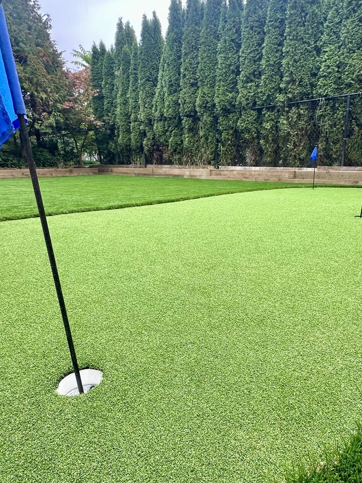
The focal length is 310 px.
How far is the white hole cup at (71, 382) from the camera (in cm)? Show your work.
Endpoints: (56, 390), (102, 374)
Real size ≈ 23.8 cm
Size in the image = √((102 - 56)² + (390 - 374)²) = 49 px
Distance = focal length · real size / size in the image = 310 · 23.8 / 49 = 150.6 cm
